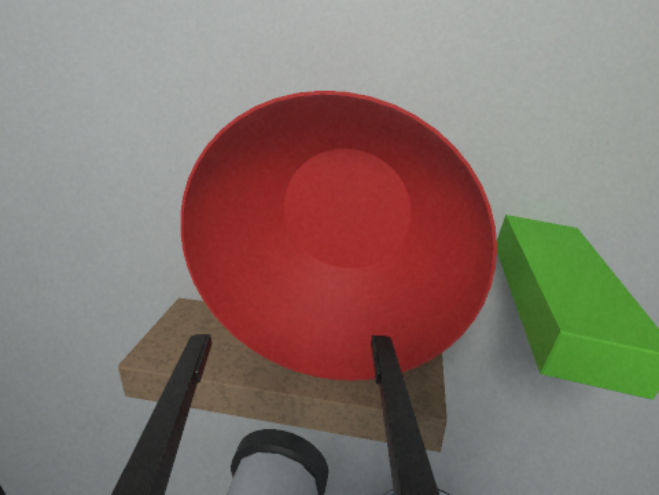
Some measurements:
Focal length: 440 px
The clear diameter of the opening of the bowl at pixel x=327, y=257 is 16.0 cm.
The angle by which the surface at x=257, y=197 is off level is 50 deg.
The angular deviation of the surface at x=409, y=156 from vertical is 38 deg.
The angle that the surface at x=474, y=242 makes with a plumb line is 25 deg.
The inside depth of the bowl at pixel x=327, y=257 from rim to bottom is 6.4 cm.
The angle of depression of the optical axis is 62 deg.
